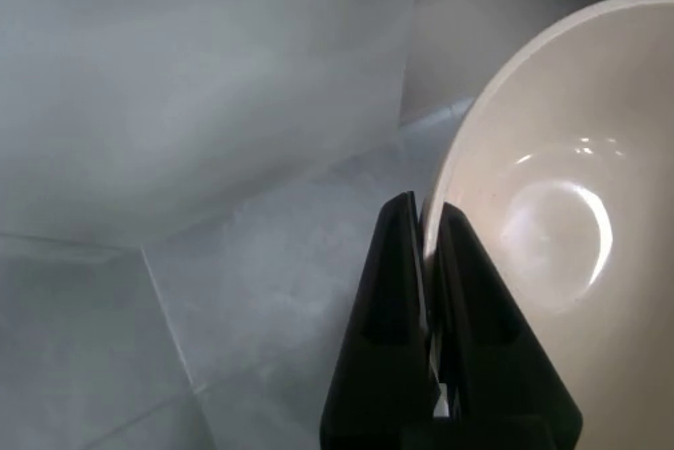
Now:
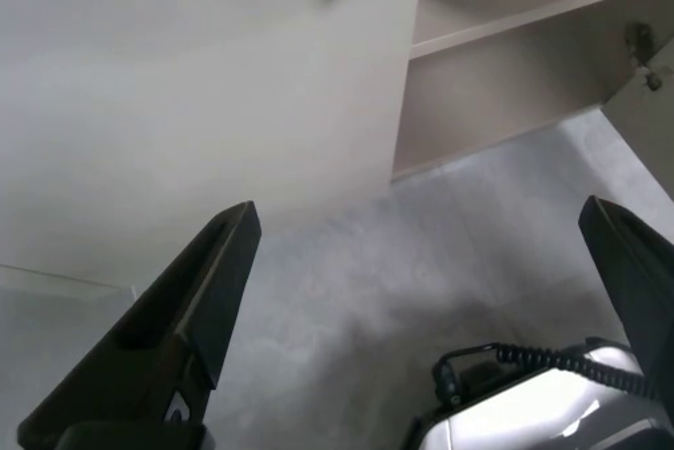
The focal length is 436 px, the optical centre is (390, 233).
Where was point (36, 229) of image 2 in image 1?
[28, 194]
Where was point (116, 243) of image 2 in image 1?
[116, 205]
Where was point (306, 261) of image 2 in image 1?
[314, 212]
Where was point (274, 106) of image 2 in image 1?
[265, 45]
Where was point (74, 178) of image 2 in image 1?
[56, 138]
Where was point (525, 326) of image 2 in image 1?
hidden
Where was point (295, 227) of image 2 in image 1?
[301, 178]
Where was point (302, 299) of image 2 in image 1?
[313, 252]
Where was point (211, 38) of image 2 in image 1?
out of view
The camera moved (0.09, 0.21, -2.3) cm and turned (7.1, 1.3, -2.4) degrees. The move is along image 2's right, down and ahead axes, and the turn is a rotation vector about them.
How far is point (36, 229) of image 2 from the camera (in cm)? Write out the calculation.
In image 1: (28, 194)
Lens distortion: too large to triangulate
Depth ≈ 35.8 cm
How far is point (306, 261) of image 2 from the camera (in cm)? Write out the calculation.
In image 1: (314, 212)
Lens distortion: small
Without the rotation = (314, 212) rotated by (-7.1, -1.3, 2.4) degrees = (303, 263)
Shift in x = 303 − 306 = -3 px, too small to triangulate
Depth ≈ 71.1 cm
